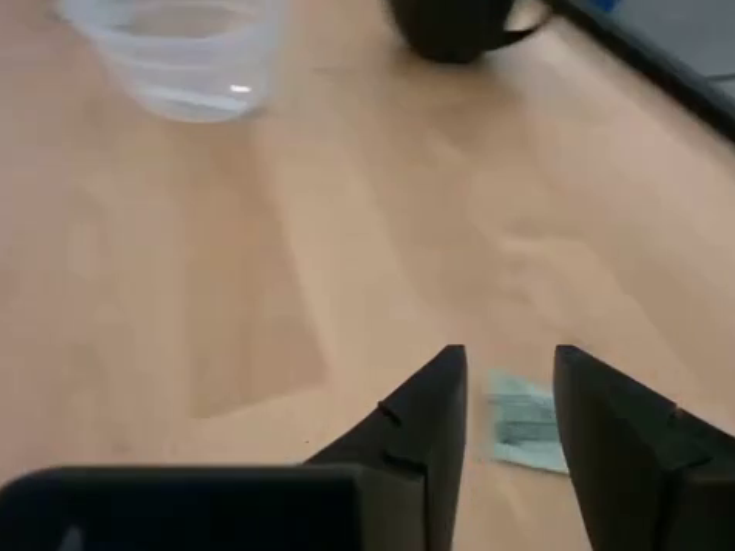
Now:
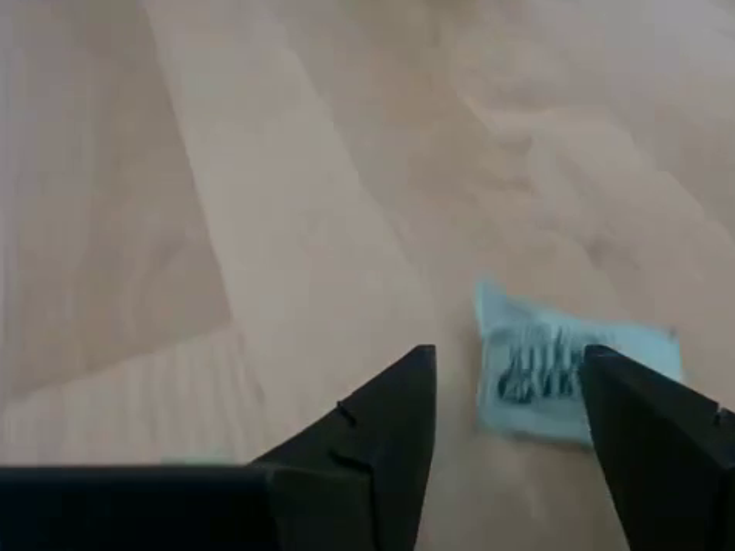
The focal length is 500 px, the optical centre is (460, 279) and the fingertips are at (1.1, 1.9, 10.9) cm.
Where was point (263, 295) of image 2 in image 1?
[347, 361]
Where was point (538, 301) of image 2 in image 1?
[529, 380]
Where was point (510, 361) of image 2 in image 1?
[511, 417]
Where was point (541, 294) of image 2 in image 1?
[532, 374]
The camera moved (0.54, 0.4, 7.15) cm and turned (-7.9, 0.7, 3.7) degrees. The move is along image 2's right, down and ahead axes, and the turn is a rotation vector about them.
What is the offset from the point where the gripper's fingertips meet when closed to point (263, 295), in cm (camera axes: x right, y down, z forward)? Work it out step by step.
Same point in image 1: (347, 361)
Lens distortion: small
Corrected for the turn = (347, 361) rotated by (7.9, -0.7, -3.7) degrees = (345, 299)
Parallax in x = 345 - 263 = 82 px
Pixels from centre = 345 - 460 = -115 px
Depth = (focal length · move right - pixels from centre · move ahead) / parallax = (500 · 0.54 - (-115) · 7.15) / 82 = (270 - (-822.25)) / 82 = 1092.25 / 82 = 13.3 cm
Right of the camera = (x - centre x) · depth / focal length = (263 - 460) · 13.3 / 500 = -5.2 cm
Down from the camera = (y - centre y) · depth / focal length = (295 - 279) · 13.3 / 500 = 0.4 cm
From the fingertips = (right, down, depth) - fingertips = (-5.2, 0.4, 13.3) - (1.1, 1.9, 10.9) = (-6.3, -1.5, 2.4) cm
Between the fingers? no
